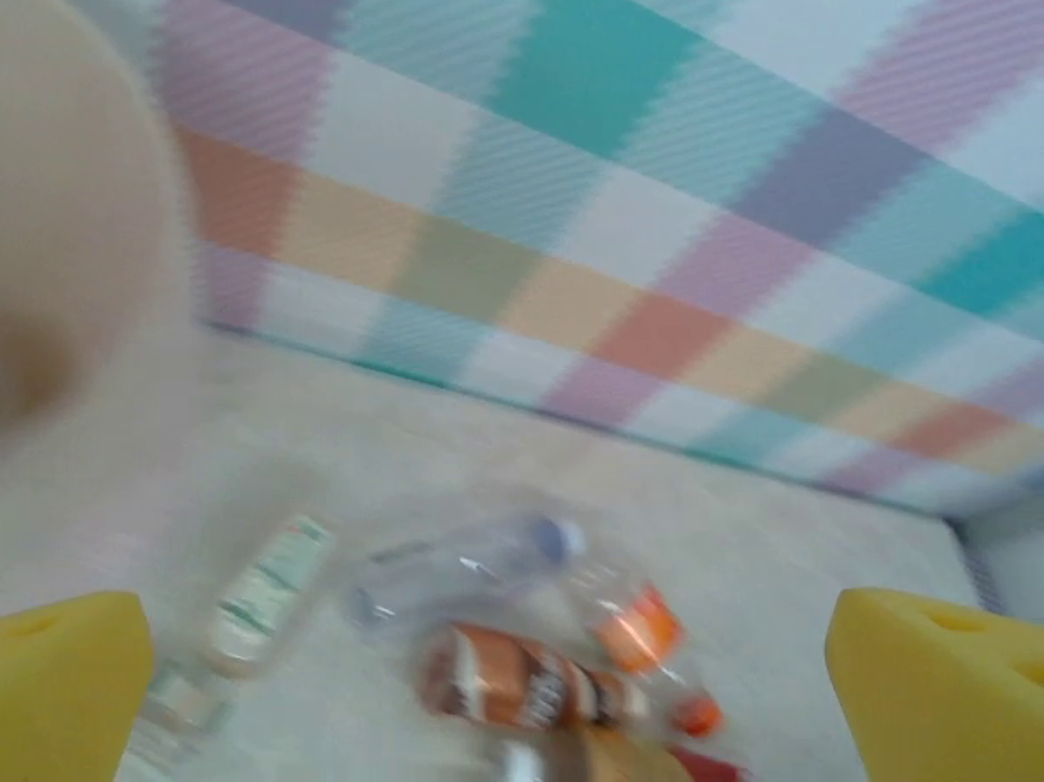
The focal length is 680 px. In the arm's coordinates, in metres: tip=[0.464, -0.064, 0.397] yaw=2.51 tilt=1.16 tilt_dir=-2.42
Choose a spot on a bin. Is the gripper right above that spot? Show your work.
Bin: at (26, 263)
Going straight down, the gripper lands: below the image
Error right in the image ≈ -0.134 m
Error up in the image ≈ 0.194 m
Image right, in the arm's axes = (cos(yaw), sin(yaw)) = (cos(2.51), sin(2.51)) = (-0.807, 0.590)
Image up, in the arm's axes = (-sin(yaw), cos(yaw)) = (-0.590, -0.807)
Move = error right · image right + error up · image up = -0.134 · (-0.807, 0.590) + 0.194 · (-0.590, -0.807) = (-0.006, -0.236) m
Goal = tip + move = (0.464, -0.064) + (-0.006, -0.236) = (0.458, -0.300) m
Length of the move = √((-0.006)² + (-0.236)²) = 0.236 m
Lined up (within 0.02 m)? 0.236 ≥ 0.02, so no
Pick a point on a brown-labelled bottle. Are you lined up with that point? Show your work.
Brown-labelled bottle: at (527, 687)
Going straight down, the gripper lands: below the image
Error right in the image ≈ 0.178 m
Error up in the image ≈ 0.070 m
Image right, in the arm's axes = (cos(yaw), sin(yaw)) = (cos(2.51), sin(2.51)) = (-0.807, 0.590)
Image up, in the arm's axes = (-sin(yaw), cos(yaw)) = (-0.590, -0.807)
Move = error right · image right + error up · image up = 0.178 · (-0.807, 0.590) + 0.070 · (-0.590, -0.807) = (-0.185, 0.049) m
Goal = tip + move = (0.464, -0.064) + (-0.185, 0.049) = (0.279, -0.015) m
Length of the move = √((-0.185)² + 0.049²) = 0.191 m
Lined up (within 0.02 m)? 0.191 ≥ 0.02, so no
